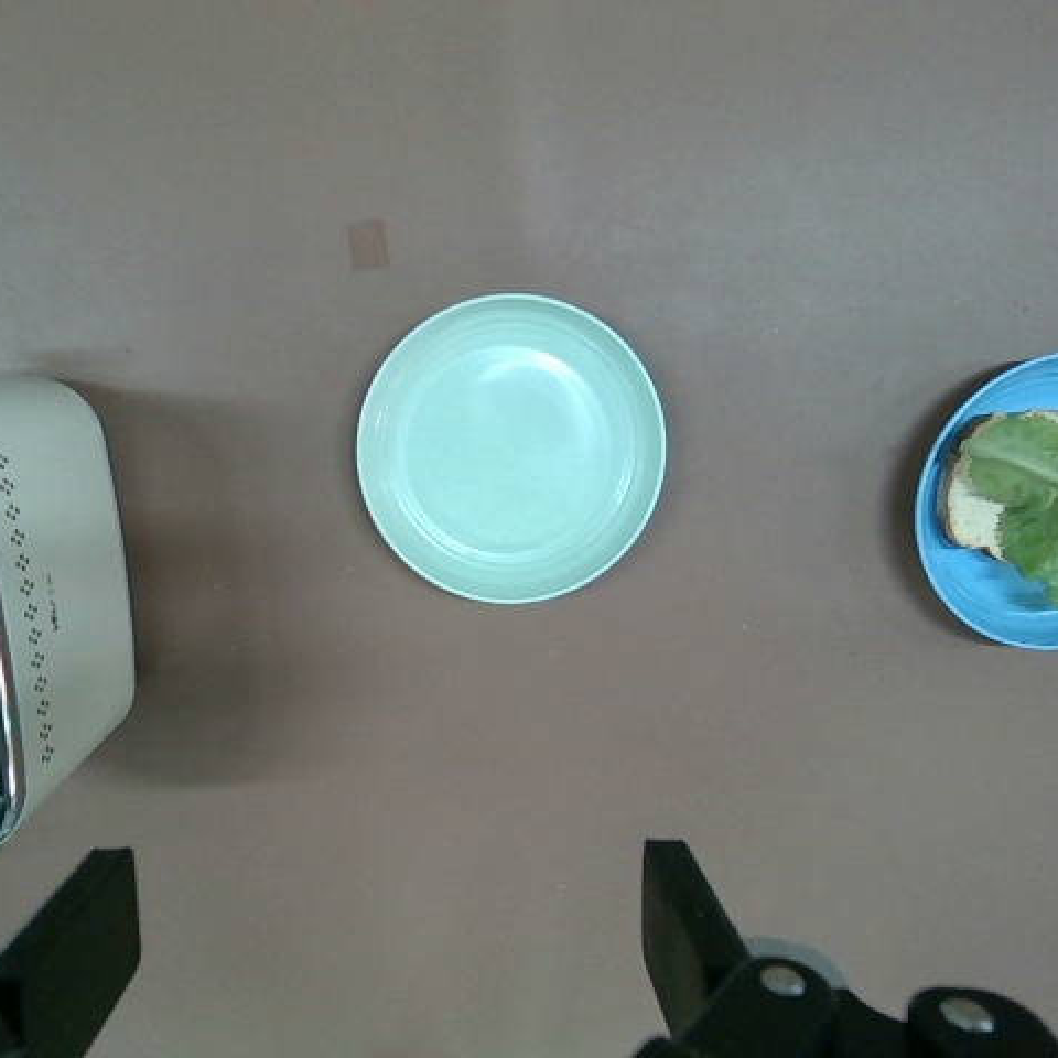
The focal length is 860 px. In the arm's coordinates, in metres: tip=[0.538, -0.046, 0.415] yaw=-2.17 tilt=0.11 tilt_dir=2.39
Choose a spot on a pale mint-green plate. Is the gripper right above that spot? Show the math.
Pale mint-green plate: at (512, 446)
Spot straight below the gripper: (444, 510)
Gap right in the picture ~ 0.046 m
Gap up in the picture ~ 0.042 m
Picture right, in the arm's axes = (cos(yaw), sin(yaw)) = (cos(-2.17), sin(-2.17)) = (-0.564, -0.826)
Picture up, in the arm's axes = (-sin(yaw), cos(yaw)) = (0.826, -0.564)
Move = gap right * picture right + gap up * picture up = 0.046 * (-0.564, -0.826) + 0.042 * (0.826, -0.564) = (0.009, -0.062) m
New position = tip + move = (0.538, -0.046) + (0.009, -0.062) = (0.547, -0.108) m
Distance to move = sqrt(0.009**2 + (-0.062)**2) = 0.063 m
Lined up (within 0.02 m)? 0.063 >= 0.02, so no
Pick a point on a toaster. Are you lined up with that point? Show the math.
Toaster: at (47, 598)
Spot straight below the gripper: (444, 510)
Gap right in the picture ~ -0.212 m
Gap up in the picture ~ -0.023 m
Picture right, in the arm's axes = (cos(yaw), sin(yaw)) = (cos(-2.17), sin(-2.17)) = (-0.564, -0.826)
Picture up, in the arm's axes = (-sin(yaw), cos(yaw)) = (0.826, -0.564)
Move = gap right * picture right + gap up * picture up = -0.212 * (-0.564, -0.826) + (-0.023) * (0.826, -0.564) = (0.101, 0.188) m
New position = tip + move = (0.538, -0.046) + (0.101, 0.188) = (0.639, 0.142) m
Distance to move = sqrt(0.101**2 + 0.188**2) = 0.213 m
Lined up (within 0.02 m)? 0.213 >= 0.02, so no
